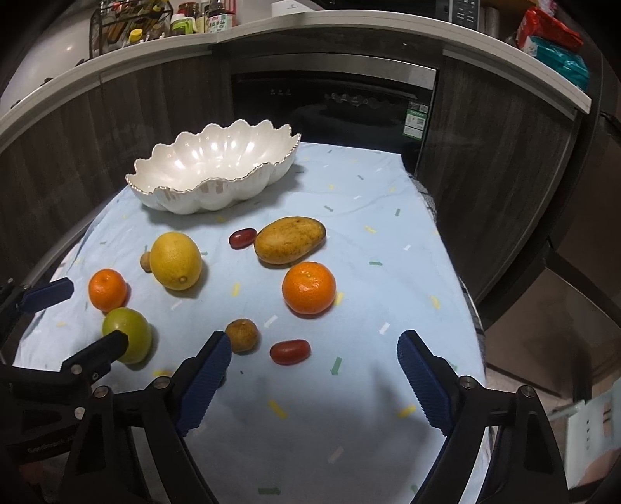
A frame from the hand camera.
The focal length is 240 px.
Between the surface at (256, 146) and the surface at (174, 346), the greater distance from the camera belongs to the surface at (256, 146).
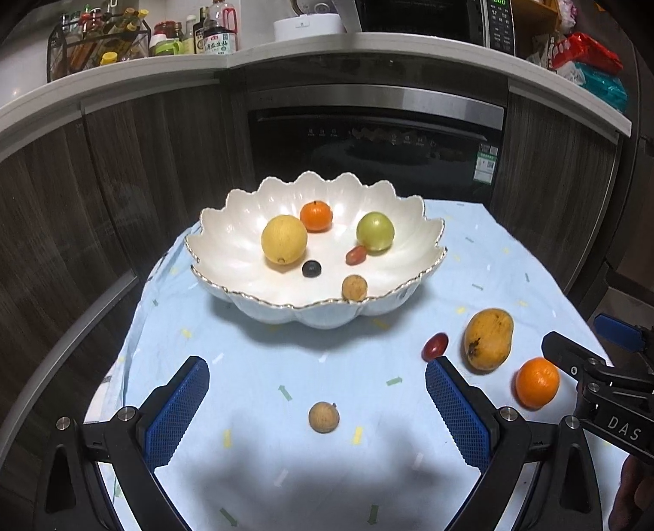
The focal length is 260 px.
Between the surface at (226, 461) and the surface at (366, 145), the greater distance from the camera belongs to the surface at (366, 145).
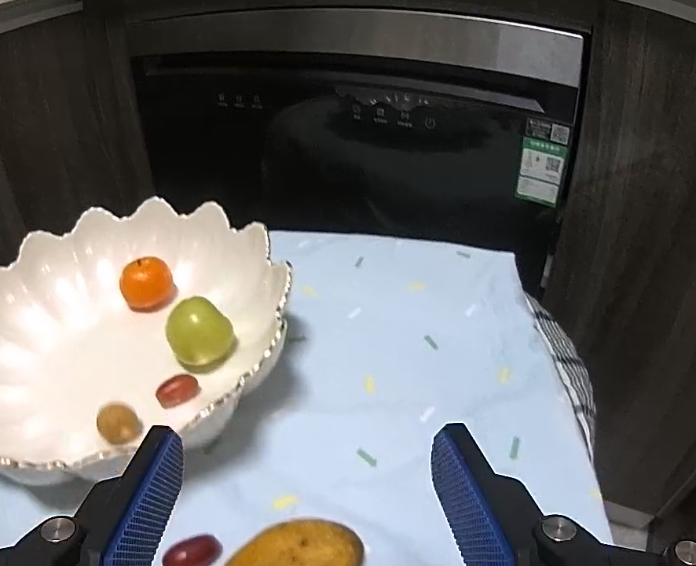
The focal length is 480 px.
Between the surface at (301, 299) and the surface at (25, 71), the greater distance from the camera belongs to the surface at (25, 71).
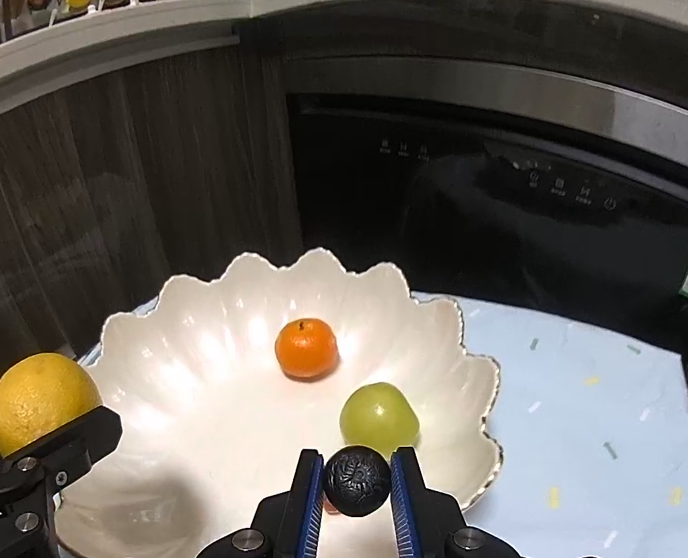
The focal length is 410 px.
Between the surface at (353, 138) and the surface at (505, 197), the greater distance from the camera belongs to the surface at (353, 138).
